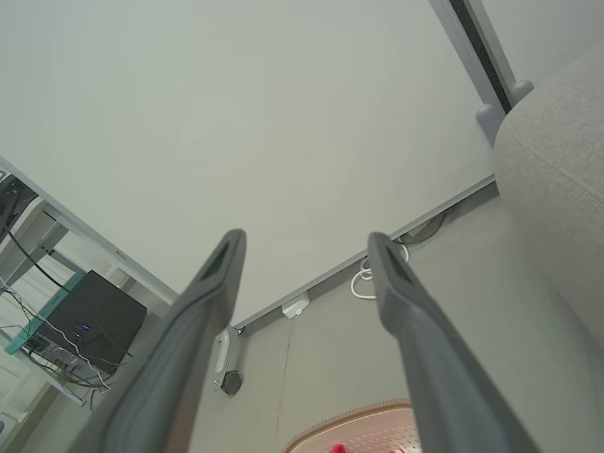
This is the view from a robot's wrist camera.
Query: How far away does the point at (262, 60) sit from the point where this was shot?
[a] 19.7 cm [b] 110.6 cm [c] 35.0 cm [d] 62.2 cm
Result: d
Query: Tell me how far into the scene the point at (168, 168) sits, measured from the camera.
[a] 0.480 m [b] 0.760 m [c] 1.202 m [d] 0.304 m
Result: b
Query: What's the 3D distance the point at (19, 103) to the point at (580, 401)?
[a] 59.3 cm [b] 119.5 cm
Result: b
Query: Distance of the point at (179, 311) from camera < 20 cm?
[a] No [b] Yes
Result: b
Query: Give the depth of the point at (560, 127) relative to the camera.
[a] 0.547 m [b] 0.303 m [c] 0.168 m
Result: b
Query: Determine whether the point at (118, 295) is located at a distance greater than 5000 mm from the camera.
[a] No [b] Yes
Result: a
